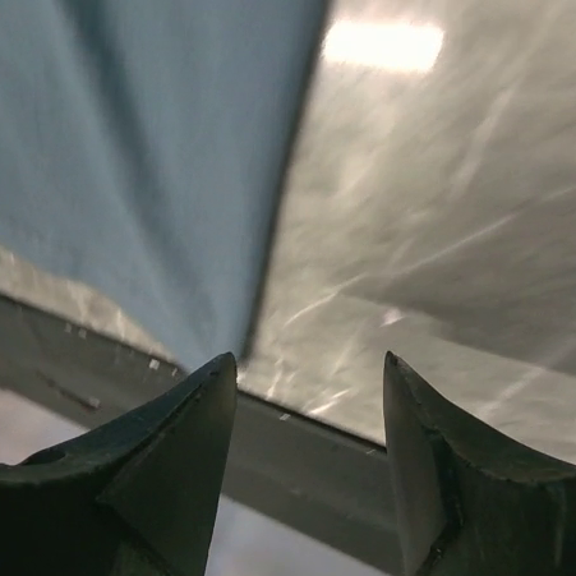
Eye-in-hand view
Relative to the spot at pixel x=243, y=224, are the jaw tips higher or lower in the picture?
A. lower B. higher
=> A. lower
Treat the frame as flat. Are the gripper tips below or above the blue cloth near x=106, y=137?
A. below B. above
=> A. below
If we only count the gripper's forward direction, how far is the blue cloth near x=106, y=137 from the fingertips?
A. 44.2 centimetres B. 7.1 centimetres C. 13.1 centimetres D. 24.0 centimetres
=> B. 7.1 centimetres
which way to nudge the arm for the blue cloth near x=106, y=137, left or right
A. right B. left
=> B. left
